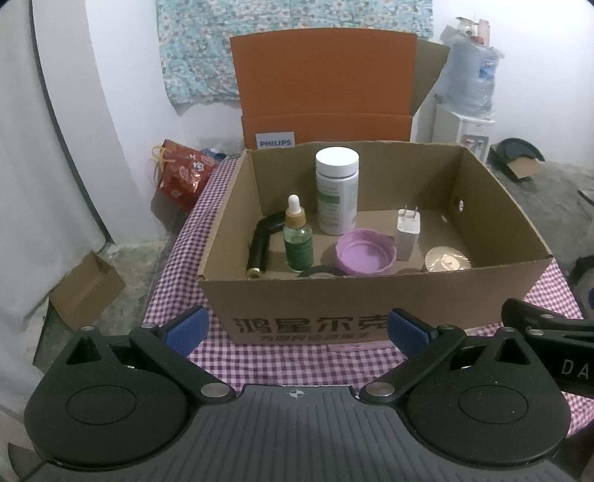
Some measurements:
What's the grasp width for the white bottle at <336, 191>?

Maybe 4.8 cm.

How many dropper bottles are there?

There is one dropper bottle.

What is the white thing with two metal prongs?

It is a plug-in charger.

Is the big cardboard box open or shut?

The big cardboard box is open.

